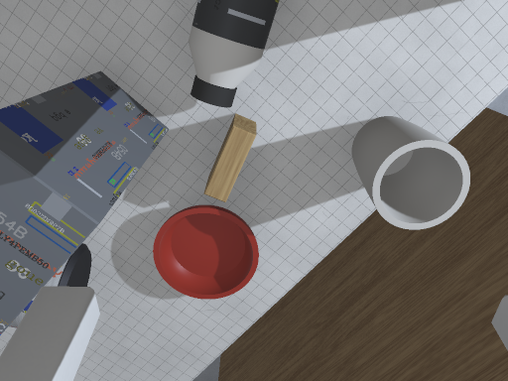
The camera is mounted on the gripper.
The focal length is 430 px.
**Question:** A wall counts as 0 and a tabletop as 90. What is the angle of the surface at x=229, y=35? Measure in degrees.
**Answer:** 87

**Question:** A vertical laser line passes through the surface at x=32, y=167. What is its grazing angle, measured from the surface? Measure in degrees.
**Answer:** 1

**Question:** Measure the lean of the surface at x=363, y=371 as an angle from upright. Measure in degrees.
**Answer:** 0

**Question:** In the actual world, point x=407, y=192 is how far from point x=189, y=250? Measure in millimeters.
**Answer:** 185

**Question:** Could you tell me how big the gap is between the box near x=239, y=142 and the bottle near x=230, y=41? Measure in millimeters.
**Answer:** 10

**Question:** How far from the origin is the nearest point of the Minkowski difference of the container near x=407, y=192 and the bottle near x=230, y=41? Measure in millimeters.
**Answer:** 92

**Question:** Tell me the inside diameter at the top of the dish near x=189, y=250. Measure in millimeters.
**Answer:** 78

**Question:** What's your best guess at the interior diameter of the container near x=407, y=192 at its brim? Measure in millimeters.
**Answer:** 51

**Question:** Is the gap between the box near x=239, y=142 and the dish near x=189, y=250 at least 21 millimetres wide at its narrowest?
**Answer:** No

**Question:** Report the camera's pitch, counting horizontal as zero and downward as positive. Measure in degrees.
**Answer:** 67

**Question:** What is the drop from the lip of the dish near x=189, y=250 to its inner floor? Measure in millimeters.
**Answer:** 17

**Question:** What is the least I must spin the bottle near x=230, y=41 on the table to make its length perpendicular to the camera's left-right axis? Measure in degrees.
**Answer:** 17

